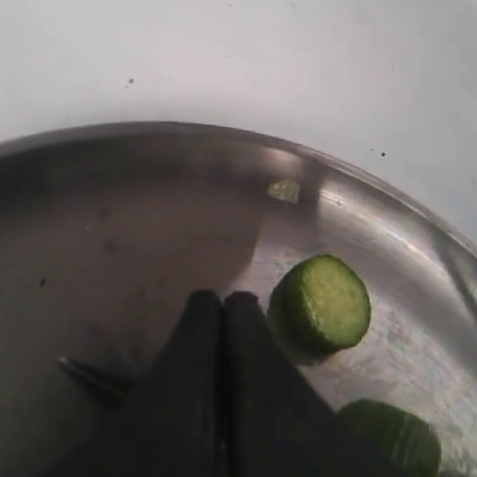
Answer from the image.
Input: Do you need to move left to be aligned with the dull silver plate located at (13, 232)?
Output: yes
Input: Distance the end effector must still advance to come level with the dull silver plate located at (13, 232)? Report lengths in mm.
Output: 13 mm
